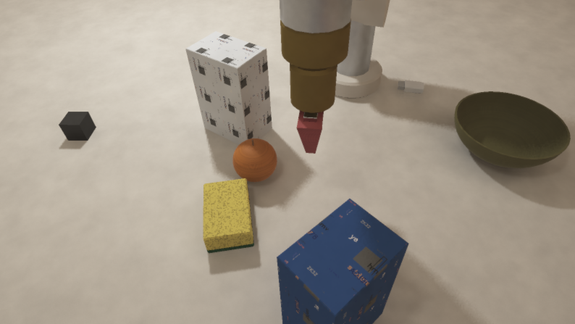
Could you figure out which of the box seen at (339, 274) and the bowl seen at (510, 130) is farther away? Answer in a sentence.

The bowl, it's more distant.

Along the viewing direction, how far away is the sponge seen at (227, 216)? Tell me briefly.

Close to 0.478 meters.

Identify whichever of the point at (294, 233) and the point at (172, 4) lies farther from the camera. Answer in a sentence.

I'd go with the point at (172, 4).

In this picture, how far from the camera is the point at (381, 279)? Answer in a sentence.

The point at (381, 279) sits about 0.316 meters away.

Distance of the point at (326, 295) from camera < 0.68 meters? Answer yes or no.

Yes.

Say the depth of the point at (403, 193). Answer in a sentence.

The depth is 0.539 meters.

